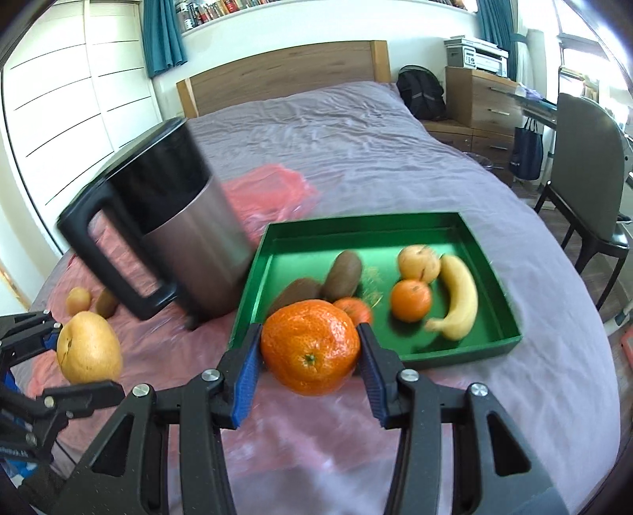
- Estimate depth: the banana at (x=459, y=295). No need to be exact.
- 0.22 m
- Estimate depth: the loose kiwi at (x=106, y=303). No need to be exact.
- 0.32 m
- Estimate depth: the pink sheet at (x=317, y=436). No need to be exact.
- 0.16 m
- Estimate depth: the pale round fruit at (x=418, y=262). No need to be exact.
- 0.25 m
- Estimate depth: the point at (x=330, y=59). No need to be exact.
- 1.19 m
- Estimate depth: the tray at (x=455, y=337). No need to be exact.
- 0.20 m
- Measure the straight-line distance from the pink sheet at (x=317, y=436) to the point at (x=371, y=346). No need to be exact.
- 0.13 m
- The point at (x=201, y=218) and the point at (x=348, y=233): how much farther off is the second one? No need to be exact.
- 0.13 m
